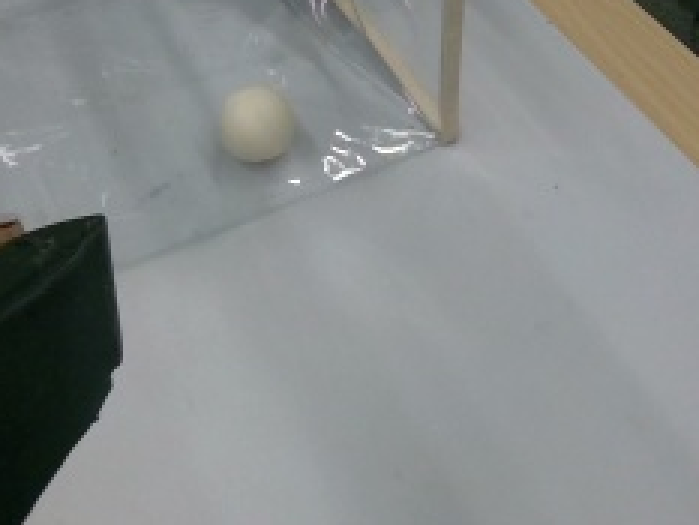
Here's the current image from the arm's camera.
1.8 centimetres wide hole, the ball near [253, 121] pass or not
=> No
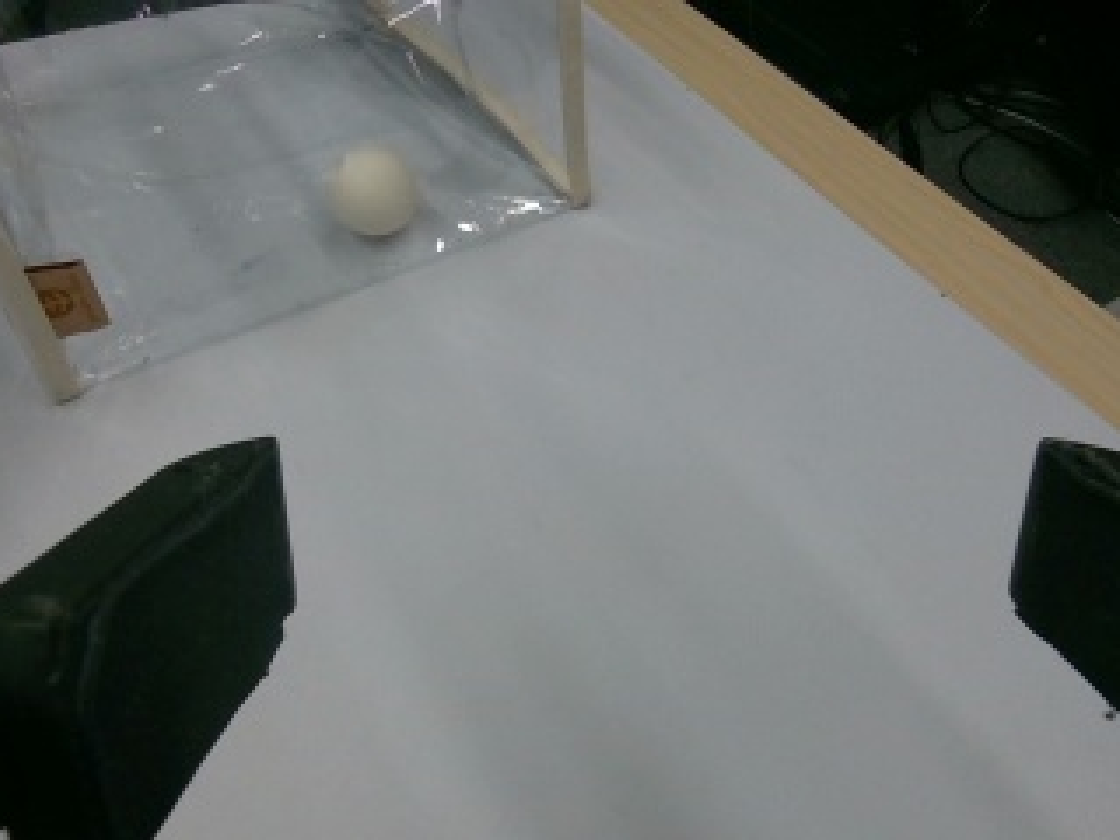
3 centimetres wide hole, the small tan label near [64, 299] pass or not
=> Yes
